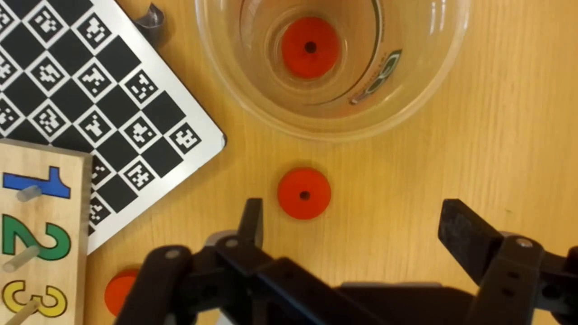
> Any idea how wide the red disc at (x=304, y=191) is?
0.037 meters
